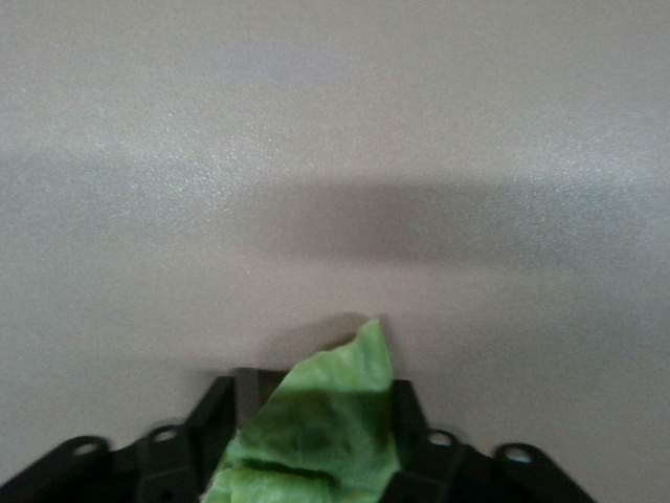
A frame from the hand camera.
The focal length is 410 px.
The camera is 5.8 inches above the table.
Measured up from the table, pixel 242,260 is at 0.0 inches.
